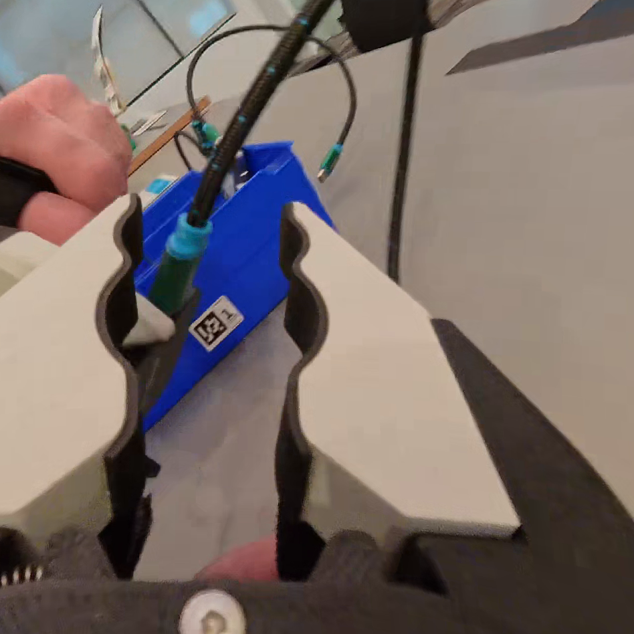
Question: How far away does the spot at (493, 540) sit from the point where this was shot? Round it. Reply in plain English.
Answer: The spot at (493, 540) sits about 0.07 m away.

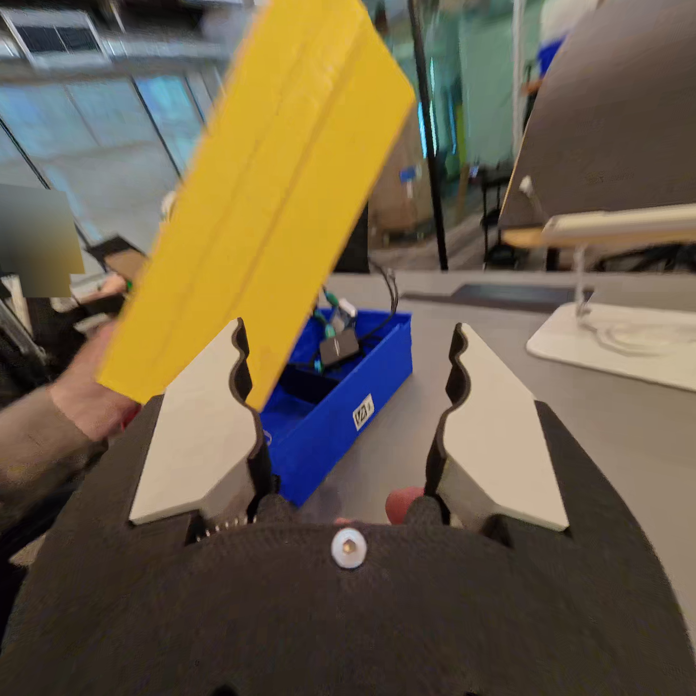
Question: How far away does the spot at (515, 129) sit from the point where this was shot? Round it. Reply in plain English.
Answer: The spot at (515, 129) sits about 3.30 m away.

